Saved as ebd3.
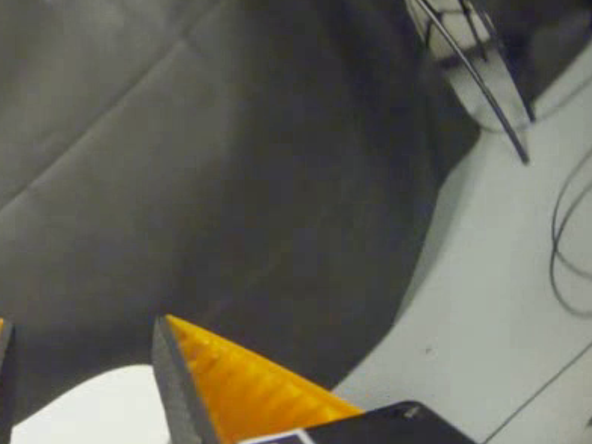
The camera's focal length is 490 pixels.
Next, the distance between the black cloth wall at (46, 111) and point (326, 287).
Approximately 53.8 centimeters.
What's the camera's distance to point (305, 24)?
Approximately 70.4 centimeters.
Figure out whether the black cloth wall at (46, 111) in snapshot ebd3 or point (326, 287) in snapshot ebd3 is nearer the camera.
The black cloth wall at (46, 111) in snapshot ebd3.
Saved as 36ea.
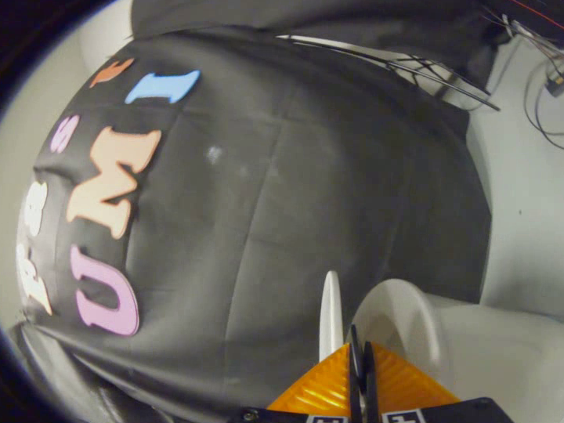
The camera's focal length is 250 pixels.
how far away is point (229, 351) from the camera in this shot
Approximately 54.3 centimeters.
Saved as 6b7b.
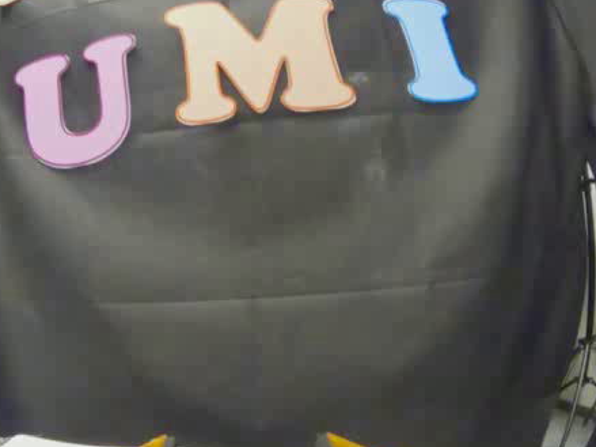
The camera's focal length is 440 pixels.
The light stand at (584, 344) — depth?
Approximately 94.5 centimeters.
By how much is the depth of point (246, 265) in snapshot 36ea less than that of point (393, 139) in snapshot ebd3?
28.3 centimeters.
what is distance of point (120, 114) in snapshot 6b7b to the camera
Approximately 74.1 centimeters.
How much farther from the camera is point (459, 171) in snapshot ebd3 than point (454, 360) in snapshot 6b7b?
27.6 centimeters.
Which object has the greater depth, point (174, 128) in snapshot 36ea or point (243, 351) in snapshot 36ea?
Point (174, 128) in snapshot 36ea.
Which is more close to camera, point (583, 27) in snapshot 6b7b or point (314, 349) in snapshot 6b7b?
Point (314, 349) in snapshot 6b7b.
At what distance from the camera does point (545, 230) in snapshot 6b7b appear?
Approximately 83.7 centimeters.
